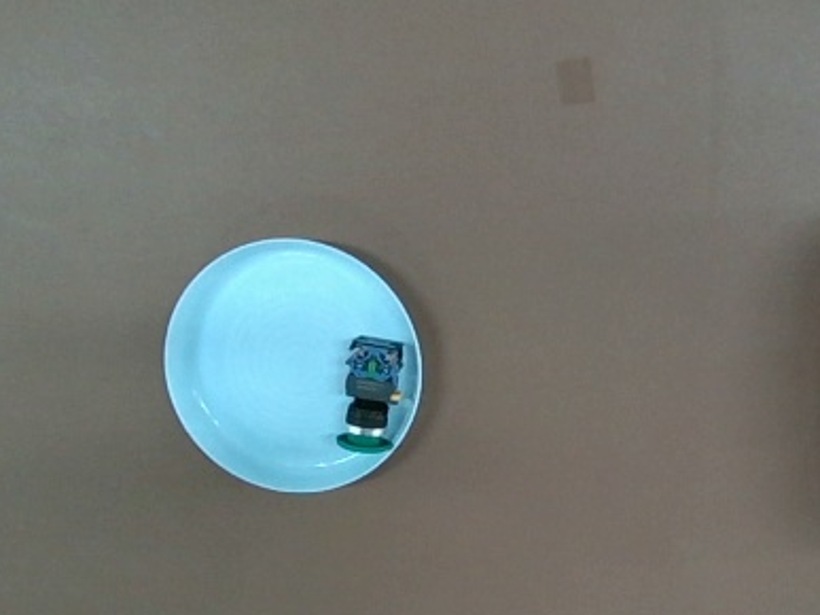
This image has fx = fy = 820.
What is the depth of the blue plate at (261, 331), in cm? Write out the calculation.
Real size ~ 18.1 cm
Edge pixels: (293, 240), (293, 490)
Apparent size = 490 - 240 = 250 px
Depth = focal length * real size / apparent size = 820 * 18.1 / 250 = 59.4 cm
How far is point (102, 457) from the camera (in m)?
0.616
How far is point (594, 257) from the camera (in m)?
0.579
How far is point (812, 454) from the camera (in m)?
0.597
